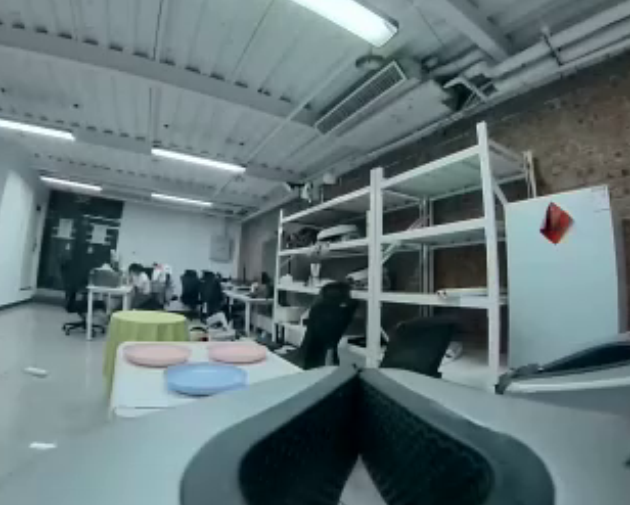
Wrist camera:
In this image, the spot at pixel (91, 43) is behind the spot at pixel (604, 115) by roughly 0.78 m.
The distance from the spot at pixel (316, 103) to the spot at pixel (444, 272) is 2.13 m.
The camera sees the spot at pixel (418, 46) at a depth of 1.98 m.
